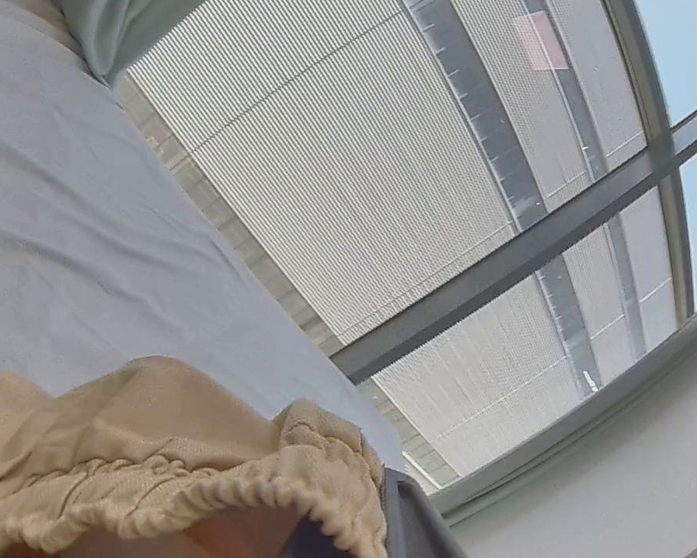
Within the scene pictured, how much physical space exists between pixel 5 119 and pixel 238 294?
67.2 cm

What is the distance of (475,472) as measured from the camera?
5.999 feet

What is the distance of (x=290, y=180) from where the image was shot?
4.169 feet

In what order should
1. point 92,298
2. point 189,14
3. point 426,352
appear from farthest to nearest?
point 426,352 > point 189,14 > point 92,298

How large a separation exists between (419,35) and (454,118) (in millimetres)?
298

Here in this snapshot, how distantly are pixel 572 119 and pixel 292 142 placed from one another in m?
1.067

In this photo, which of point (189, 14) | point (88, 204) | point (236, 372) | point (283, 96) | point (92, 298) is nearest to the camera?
point (92, 298)

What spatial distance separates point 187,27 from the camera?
0.993 m

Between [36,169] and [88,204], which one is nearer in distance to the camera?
[36,169]

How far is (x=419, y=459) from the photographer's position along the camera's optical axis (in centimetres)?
181.7

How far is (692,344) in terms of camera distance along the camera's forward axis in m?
1.699

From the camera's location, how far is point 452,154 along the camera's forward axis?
4.385 feet

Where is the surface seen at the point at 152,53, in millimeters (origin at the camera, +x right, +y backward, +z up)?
(-574, -1006, 651)

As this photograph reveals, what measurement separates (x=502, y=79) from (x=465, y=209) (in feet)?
1.594

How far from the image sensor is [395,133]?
1266mm

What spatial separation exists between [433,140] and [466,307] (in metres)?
0.620

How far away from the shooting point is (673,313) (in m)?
1.816

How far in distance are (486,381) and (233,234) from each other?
1220 mm

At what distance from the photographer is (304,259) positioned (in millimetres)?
1412

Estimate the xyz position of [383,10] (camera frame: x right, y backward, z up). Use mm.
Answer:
(102, -1076, 816)

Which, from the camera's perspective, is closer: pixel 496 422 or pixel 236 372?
pixel 236 372

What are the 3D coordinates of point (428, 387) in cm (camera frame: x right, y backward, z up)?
(33.4, -164.7, -45.7)

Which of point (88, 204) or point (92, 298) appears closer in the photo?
point (92, 298)
